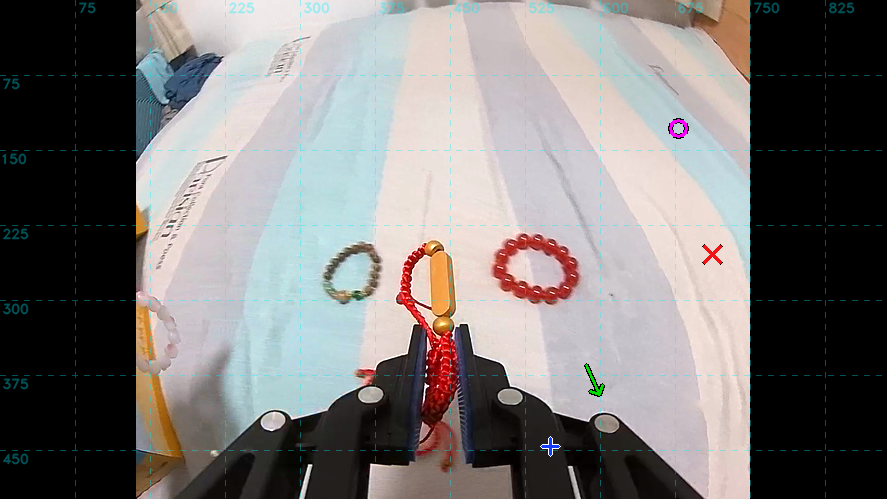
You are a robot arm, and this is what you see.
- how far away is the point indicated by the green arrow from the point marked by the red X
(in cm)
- The distance is about 23.0 cm.
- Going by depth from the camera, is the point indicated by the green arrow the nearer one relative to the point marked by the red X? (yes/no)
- Yes
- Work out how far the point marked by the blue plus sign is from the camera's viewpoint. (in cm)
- Somewhere near 5.4 cm.
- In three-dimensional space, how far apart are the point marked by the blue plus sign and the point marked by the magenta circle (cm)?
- My estimate is 60.7 cm.
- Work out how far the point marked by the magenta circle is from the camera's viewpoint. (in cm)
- Somewhere near 42.1 cm.
